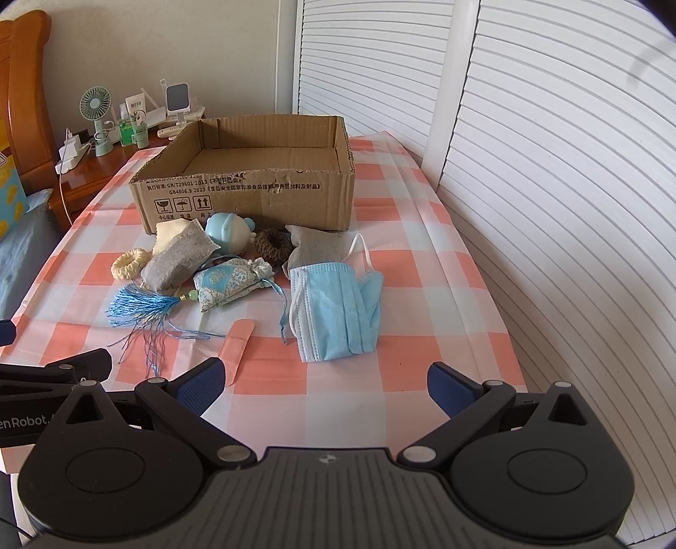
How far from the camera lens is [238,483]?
0.047m

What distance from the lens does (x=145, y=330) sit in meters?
0.253

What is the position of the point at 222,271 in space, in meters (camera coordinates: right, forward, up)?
(-0.096, 0.277, 0.017)

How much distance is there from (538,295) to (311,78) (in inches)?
36.12

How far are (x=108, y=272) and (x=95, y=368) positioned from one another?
0.728 ft

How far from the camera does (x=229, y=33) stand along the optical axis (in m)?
0.757

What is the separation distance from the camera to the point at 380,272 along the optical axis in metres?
0.317

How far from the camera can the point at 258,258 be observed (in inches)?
12.47

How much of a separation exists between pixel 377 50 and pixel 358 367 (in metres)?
0.675

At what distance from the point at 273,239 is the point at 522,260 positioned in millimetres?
345

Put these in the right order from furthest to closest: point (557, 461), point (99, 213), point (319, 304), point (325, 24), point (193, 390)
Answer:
point (325, 24) → point (99, 213) → point (319, 304) → point (193, 390) → point (557, 461)

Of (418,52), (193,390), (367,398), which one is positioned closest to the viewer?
(193,390)

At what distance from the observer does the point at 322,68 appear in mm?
781

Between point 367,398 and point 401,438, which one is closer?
point 401,438

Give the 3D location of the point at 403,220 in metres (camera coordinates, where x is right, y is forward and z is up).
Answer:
(0.096, 0.380, 0.087)

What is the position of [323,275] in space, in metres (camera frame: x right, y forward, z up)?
(-0.003, 0.263, 0.012)

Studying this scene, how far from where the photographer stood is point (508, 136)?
1.117 ft

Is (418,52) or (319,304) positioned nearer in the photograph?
(319,304)

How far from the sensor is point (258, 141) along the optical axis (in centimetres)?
49.9

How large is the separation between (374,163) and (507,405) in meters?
0.490

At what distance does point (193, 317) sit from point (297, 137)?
0.379m

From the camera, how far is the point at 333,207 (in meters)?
0.332

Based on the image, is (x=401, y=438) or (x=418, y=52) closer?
(x=401, y=438)
